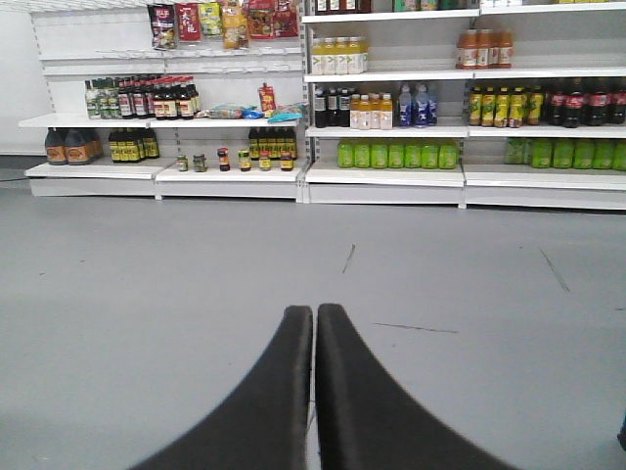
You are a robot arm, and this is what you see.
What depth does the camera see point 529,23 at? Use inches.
101.7 in
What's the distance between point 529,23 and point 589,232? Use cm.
114.4 cm
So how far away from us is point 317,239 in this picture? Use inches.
92.8 in
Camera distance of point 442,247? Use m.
2.219 m
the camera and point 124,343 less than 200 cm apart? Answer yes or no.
Yes
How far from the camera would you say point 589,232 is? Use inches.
90.4 in
